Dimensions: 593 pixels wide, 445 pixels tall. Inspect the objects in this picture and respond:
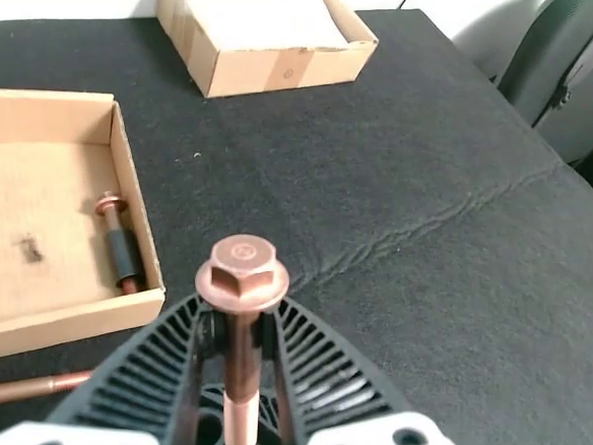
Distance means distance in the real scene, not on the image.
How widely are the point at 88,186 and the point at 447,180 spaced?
32.9 cm

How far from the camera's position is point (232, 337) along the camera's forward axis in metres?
0.115

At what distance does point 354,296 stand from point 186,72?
24.0cm

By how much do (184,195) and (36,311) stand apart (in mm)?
125

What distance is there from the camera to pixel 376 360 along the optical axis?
0.315 m

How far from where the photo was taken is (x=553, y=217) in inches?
19.38

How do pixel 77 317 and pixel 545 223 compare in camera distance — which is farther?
pixel 545 223

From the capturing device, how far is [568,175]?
552 millimetres

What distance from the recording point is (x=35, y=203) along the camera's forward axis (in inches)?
10.73

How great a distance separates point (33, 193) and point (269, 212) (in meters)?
0.159

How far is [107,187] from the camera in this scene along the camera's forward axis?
0.298m

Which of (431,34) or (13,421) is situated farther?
(431,34)

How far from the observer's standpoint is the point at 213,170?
1.160 ft

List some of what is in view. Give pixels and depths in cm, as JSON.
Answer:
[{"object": "spare bolt", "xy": [27, 390], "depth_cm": 22.5}, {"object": "copper bolt", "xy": [241, 276], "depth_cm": 10.5}]

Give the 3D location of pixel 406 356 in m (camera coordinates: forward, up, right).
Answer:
(0.327, -0.094, 0.077)

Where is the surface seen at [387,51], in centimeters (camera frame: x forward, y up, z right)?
(56.8, 20.8, 11.0)

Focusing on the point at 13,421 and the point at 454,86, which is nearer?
the point at 13,421

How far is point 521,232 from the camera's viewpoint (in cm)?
45.8
